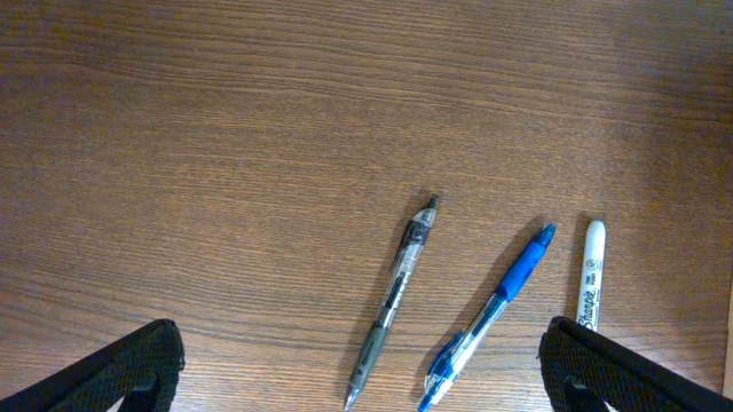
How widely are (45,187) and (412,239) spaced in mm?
236

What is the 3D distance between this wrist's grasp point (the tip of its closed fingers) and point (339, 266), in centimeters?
14.4

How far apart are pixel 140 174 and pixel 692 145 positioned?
367 mm

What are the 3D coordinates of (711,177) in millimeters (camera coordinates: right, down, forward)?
(233, -20, 249)

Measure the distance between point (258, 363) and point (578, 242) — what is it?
0.222 metres

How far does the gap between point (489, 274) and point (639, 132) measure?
0.462 ft

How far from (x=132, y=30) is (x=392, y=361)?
0.273m

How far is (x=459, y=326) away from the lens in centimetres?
23.9

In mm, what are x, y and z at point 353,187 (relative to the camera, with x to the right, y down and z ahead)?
(-9, -13, 241)

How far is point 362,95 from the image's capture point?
24.4 cm

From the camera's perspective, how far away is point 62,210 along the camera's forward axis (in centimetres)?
23.5

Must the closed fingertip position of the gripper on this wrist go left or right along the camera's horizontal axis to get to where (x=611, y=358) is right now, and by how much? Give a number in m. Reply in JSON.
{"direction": "right", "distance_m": 0.047}

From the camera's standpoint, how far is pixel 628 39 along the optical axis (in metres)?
0.251

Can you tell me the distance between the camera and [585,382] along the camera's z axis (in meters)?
0.077

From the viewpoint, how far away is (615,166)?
0.247 meters

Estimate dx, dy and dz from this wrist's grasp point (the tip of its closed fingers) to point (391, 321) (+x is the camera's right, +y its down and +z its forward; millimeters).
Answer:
(16, 38, 139)

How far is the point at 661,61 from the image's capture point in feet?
0.824

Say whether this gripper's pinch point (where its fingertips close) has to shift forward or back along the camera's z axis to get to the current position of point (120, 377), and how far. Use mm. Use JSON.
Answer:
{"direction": "back", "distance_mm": 23}

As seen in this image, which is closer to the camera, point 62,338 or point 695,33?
point 62,338

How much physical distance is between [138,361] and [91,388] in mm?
13

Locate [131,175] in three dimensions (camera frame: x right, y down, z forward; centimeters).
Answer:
(-15.1, -2.0, 23.7)

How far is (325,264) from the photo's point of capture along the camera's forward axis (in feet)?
0.781

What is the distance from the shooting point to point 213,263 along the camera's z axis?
0.775 feet
